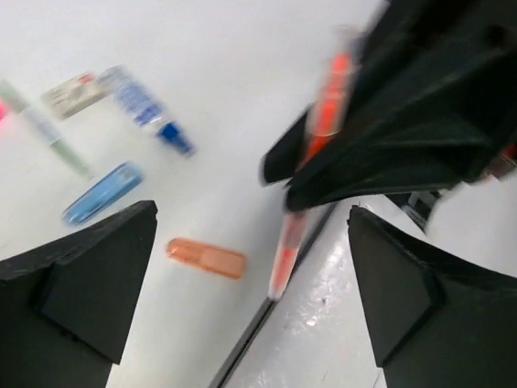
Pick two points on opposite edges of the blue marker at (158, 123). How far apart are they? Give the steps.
True size ≈ 14.4 cm
Endpoints: (106, 70), (188, 153)
Size in the image = √((188 - 106)² + (153 - 70)²) = 117 px
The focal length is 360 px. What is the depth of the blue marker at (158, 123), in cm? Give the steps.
Depth = focal length · true size / size in the image = 360 · 14.4 / 117 = 44.3 cm
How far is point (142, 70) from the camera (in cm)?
44.7
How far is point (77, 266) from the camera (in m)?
0.089
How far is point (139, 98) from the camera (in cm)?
40.9
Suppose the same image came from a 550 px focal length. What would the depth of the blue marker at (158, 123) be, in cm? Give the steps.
Depth = focal length · true size / size in the image = 550 · 14.4 / 117 = 67.7 cm
